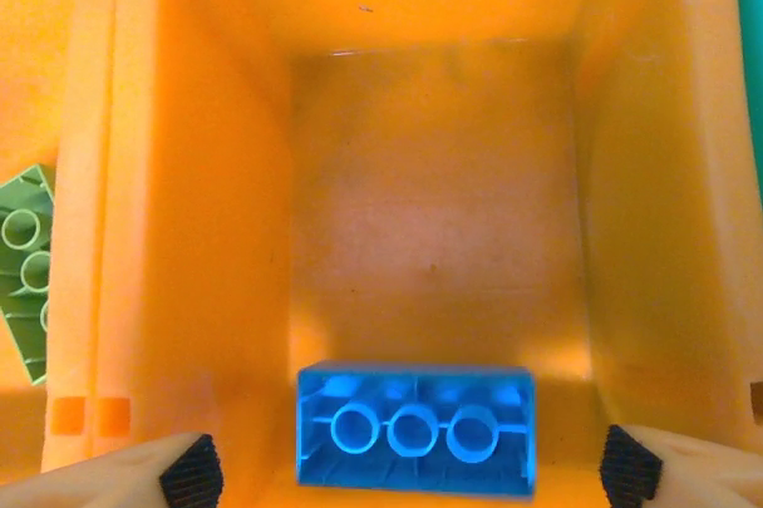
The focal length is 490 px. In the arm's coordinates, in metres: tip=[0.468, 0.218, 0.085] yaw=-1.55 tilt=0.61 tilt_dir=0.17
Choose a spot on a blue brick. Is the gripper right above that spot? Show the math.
Blue brick: pixel (414, 428)
Where the gripper would land: (423, 425)
Gap right in the image ≈ -0.002 m
Gap up in the image ≈ -0.001 m
Image right, in the arm's axes = (cos(yaw), sin(yaw)) = (cos(-1.55), sin(-1.55)) = (0.021, -1.000)
Image up, in the arm's axes = (-sin(yaw), cos(yaw)) = (1.000, 0.021)
Move = gap right × image right + gap up × image up = -0.002 × (0.021, -1.000) + (-0.001) × (1.000, 0.021) = (-0.001, 0.002) m
New position = tip + move = (0.468, 0.218) + (-0.001, 0.002) = (0.467, 0.220) m
Distance to move = √((-0.001)² + 0.002²) = 0.002 m
Lined up (within 0.02 m)? 0.002 < 0.02, so yes
